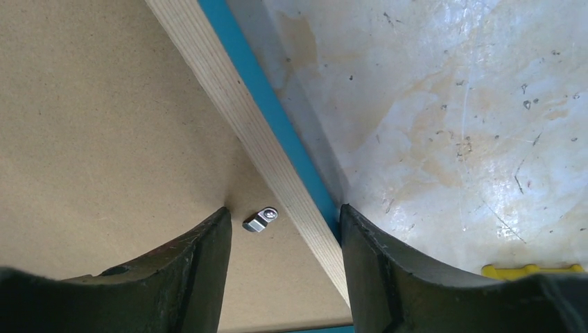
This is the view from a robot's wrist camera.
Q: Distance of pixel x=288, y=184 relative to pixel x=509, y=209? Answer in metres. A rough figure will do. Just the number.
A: 0.11
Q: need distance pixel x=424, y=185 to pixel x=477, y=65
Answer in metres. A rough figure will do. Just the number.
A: 0.06
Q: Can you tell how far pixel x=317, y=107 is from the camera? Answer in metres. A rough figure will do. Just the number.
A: 0.12
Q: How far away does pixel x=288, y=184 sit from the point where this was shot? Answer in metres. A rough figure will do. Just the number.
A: 0.12
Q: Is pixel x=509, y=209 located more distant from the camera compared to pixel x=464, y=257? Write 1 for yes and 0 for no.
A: 0
